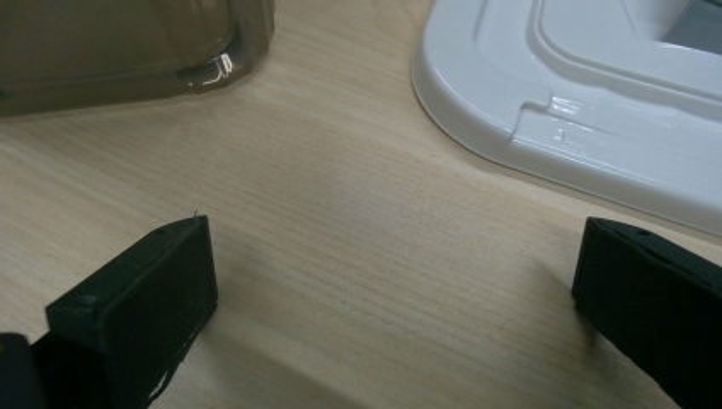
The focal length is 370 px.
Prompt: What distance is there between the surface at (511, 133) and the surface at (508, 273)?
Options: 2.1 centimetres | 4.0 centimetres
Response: 4.0 centimetres

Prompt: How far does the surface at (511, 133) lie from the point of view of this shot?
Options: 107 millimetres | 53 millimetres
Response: 107 millimetres

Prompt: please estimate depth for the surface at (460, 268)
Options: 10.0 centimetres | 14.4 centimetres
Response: 10.0 centimetres

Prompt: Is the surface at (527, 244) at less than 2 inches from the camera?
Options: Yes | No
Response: No

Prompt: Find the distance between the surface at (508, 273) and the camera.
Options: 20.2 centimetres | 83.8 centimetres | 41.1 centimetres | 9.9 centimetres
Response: 9.9 centimetres

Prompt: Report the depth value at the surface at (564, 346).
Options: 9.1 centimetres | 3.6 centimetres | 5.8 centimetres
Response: 9.1 centimetres

